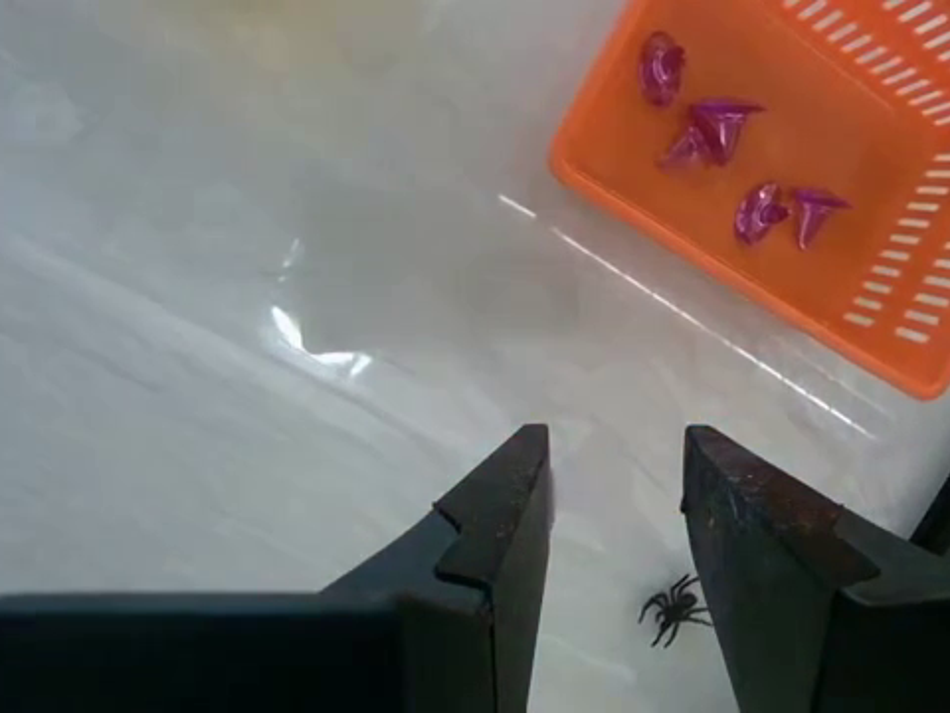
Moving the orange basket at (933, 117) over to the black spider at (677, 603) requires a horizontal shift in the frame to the left.
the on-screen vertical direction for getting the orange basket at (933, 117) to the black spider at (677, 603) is down
